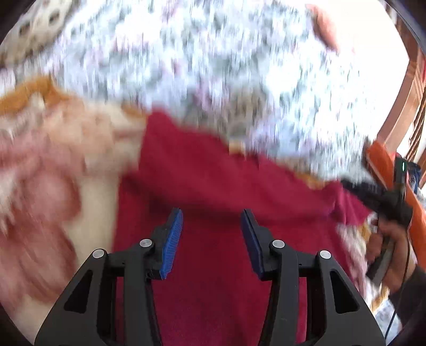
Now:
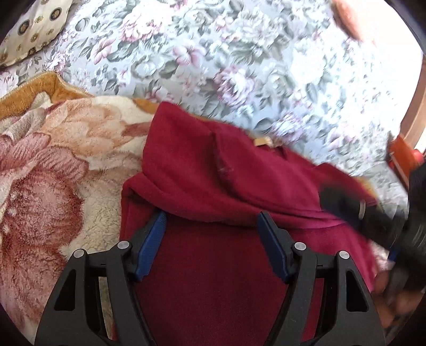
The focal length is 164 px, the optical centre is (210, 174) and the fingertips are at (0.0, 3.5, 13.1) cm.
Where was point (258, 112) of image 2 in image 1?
[233, 121]
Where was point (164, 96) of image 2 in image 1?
[149, 106]
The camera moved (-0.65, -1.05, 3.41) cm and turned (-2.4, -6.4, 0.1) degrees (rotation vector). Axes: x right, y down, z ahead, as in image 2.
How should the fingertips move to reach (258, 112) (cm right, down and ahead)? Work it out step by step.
Same point in image 1: (233, 121)
Lens distortion: small
Corrected for the turn = (233, 121) rotated by (2.4, 6.4, -0.1) degrees = (252, 112)
Disparity in x = 252 − 258 = -6 px, too small to triangulate
Estimated depth ≈ 30.7 cm
Right of the camera ≈ 9.7 cm
Down from the camera ≈ -12.6 cm
From the fingertips = (right, down, depth) − fingertips = (9.7, -12.6, 30.7) − (0.0, 3.5, 13.1) = (9.7, -16.1, 17.6) cm
Would the fingertips close on that exact spot? no
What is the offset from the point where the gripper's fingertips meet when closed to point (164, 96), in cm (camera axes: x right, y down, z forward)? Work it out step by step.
Same point in image 1: (149, 106)
Lens distortion: too large to triangulate
Estimated depth ≈ 28.3 cm
Right of the camera ≈ -9.0 cm
Down from the camera ≈ -14.9 cm
From the fingertips = (right, down, depth) − fingertips = (-9.0, -14.9, 28.3) − (0.0, 3.5, 13.1) = (-9.0, -18.4, 15.2) cm
Would the fingertips close on that exact spot? no
